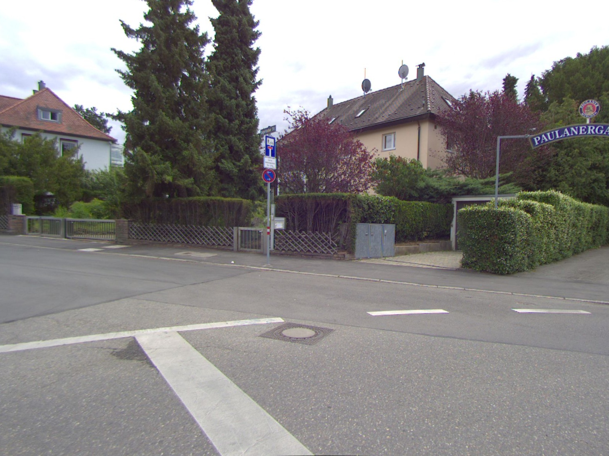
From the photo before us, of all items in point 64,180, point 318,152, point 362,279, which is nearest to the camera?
point 362,279

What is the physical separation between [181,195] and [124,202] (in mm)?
2901

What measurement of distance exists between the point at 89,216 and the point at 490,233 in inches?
864

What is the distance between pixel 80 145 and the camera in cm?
3376

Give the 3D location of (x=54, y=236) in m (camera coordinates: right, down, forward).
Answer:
(-12.57, 0.39, 19.66)

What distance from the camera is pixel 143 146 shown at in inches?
618

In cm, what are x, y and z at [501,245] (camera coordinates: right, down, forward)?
(592, 51, 1095)

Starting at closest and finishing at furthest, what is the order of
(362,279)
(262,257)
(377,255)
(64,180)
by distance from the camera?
(362,279)
(262,257)
(377,255)
(64,180)

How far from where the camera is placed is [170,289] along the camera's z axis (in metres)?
7.82

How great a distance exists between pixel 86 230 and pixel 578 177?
27227 millimetres

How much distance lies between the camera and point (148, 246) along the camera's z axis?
15.6 meters

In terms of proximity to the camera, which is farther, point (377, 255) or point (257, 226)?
point (257, 226)

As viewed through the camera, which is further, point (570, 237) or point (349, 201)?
point (570, 237)

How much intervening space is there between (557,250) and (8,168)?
2961 centimetres

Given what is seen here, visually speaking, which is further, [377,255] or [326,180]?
[326,180]

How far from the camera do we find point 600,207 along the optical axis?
19393mm

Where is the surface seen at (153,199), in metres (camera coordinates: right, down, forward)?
(-6.67, -1.20, 17.03)

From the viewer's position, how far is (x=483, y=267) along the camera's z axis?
1114 centimetres

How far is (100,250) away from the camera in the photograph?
1450cm

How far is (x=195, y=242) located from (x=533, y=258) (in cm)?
1280

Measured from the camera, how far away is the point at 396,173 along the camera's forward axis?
15.9 metres

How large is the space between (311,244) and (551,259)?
9.14 meters

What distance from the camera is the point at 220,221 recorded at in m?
15.9
